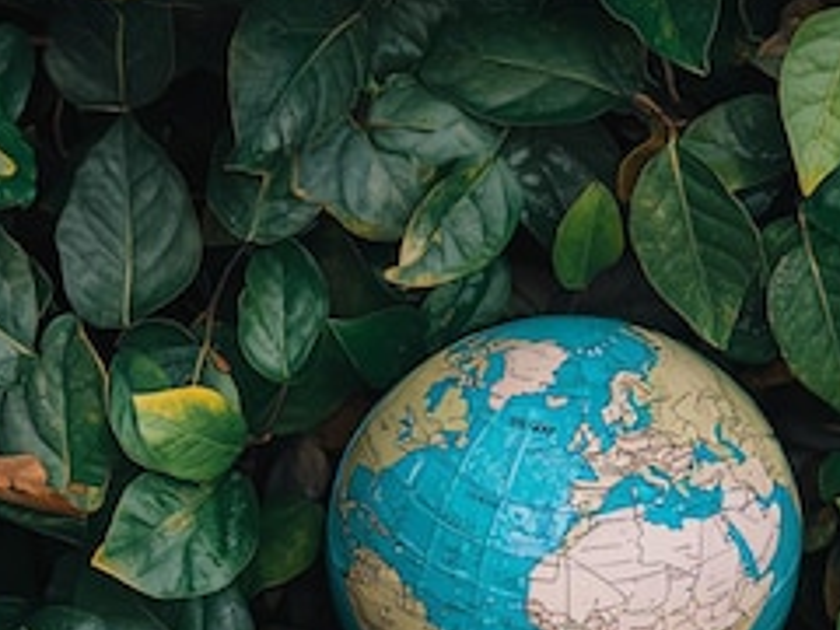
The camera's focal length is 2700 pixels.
By my estimate, the world globe seen at <565, 540> is 64.6 cm from the camera.
The estimated distance from the spot at <761, 208> to the world globe seen at <565, 540> is 12.1 cm.
The range from the camera to the spot at <117, 299> is 67.7 cm.
In this image, the depth of the spot at <778, 313> is roughly 69.4 cm.
